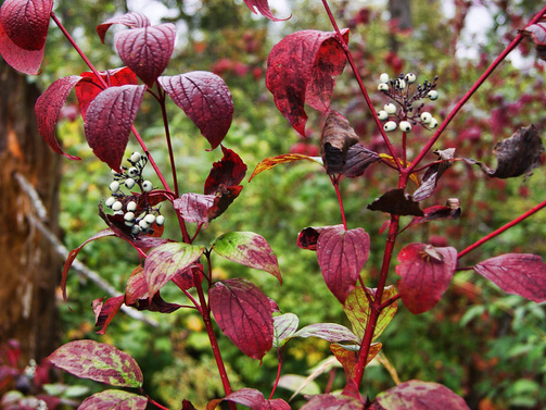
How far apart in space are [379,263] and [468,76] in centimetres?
153

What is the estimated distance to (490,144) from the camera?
12.0ft

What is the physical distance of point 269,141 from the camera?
13.7 ft

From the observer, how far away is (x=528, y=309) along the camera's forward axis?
2723 mm

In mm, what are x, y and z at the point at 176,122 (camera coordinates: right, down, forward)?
(-874, -746, 4600)

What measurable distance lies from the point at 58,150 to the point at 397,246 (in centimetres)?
302

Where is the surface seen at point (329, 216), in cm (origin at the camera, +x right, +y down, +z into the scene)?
(37, 7, 360)

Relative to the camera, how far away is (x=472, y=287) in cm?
308

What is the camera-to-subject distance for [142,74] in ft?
1.56

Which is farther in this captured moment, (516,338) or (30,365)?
(516,338)

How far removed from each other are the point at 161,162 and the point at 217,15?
18.9 feet

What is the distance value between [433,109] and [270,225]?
5.47 feet

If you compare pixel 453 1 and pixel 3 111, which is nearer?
pixel 3 111

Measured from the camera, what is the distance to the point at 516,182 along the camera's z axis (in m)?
4.46

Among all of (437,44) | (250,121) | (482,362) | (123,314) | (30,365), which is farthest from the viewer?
(250,121)

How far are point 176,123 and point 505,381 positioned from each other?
3.07 m

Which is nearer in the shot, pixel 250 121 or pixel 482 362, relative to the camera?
pixel 482 362

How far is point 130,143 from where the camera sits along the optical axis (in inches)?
148

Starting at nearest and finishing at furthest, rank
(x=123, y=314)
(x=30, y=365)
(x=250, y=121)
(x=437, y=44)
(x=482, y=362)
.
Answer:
(x=30, y=365), (x=123, y=314), (x=482, y=362), (x=437, y=44), (x=250, y=121)

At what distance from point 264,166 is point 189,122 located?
431 centimetres

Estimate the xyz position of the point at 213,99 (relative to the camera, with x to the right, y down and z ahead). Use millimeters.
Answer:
(-62, -109, 531)

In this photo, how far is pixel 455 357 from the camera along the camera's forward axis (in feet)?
11.3

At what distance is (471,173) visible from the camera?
3.39 metres
